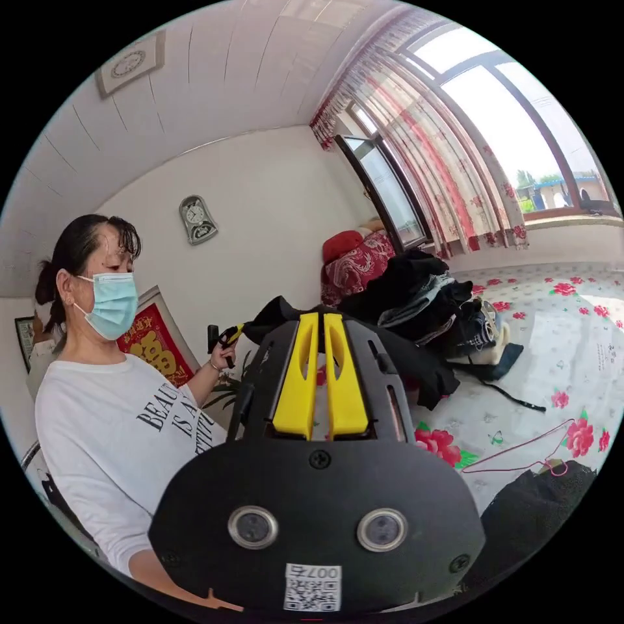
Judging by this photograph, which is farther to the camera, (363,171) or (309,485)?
(363,171)

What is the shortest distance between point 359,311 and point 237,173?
6.602 feet

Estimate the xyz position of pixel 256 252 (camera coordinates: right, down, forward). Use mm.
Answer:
(-583, -674, 1725)

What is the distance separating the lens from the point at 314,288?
1959mm

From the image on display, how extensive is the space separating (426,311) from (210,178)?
2319 mm

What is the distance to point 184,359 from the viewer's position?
66.80 inches

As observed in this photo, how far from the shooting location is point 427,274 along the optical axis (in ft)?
1.858

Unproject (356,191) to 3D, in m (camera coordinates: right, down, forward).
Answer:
(0.554, -1.689, 2.052)

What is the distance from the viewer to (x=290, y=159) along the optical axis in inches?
68.47

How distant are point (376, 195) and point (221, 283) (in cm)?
181.9

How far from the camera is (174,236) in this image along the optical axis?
1432mm

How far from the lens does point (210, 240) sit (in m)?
1.564

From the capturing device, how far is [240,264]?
1.685 m

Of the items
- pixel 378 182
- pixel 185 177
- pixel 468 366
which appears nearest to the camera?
pixel 468 366

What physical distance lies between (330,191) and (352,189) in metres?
0.346

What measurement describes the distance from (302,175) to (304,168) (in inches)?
5.55

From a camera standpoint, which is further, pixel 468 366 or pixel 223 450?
pixel 468 366

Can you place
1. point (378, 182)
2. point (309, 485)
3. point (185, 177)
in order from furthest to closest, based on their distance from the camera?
point (378, 182) → point (185, 177) → point (309, 485)

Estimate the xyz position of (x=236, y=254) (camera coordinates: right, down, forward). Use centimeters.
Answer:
(-77.4, -64.5, 166.3)

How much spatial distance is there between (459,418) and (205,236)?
7.196 feet

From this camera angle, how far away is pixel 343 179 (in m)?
1.981

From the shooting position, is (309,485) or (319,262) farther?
(319,262)

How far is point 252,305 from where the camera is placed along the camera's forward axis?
176.3 cm
